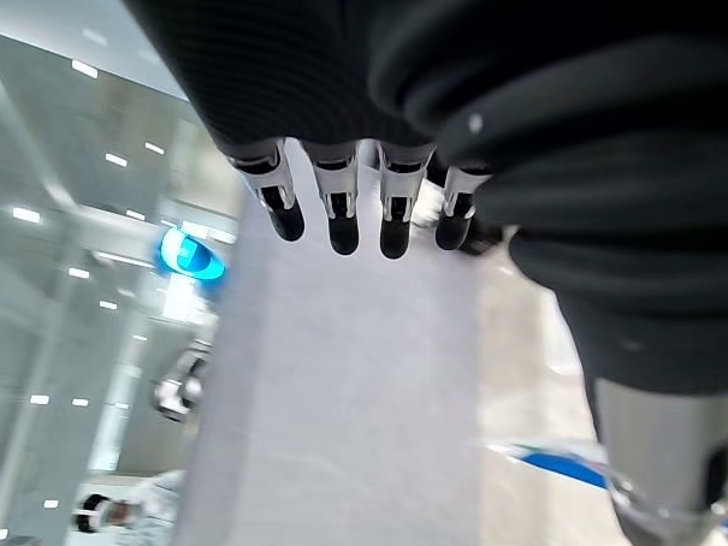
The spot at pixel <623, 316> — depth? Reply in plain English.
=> It's about 5.8 cm away.
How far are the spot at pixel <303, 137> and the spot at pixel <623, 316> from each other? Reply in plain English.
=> They're about 7.4 cm apart.
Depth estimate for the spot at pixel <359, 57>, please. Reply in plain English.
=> 6.6 cm or so.
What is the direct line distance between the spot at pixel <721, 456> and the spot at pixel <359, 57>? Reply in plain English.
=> 10.4 cm or so.
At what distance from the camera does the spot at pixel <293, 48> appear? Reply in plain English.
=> The depth is 6.7 cm.
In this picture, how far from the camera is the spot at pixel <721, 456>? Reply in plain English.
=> The camera is 7.2 cm from the spot at pixel <721, 456>.
